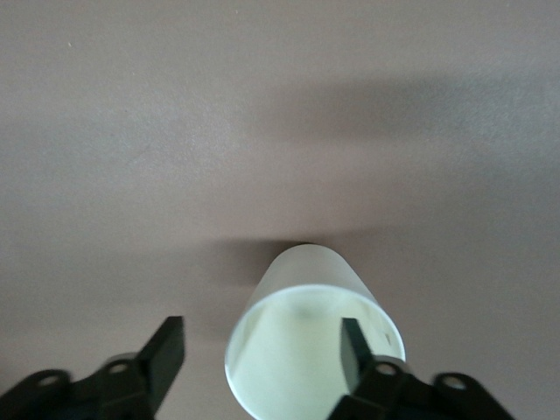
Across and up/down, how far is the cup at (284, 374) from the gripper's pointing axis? right 1.1 centimetres / down 2.2 centimetres
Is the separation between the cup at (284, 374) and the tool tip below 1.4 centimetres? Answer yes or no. no
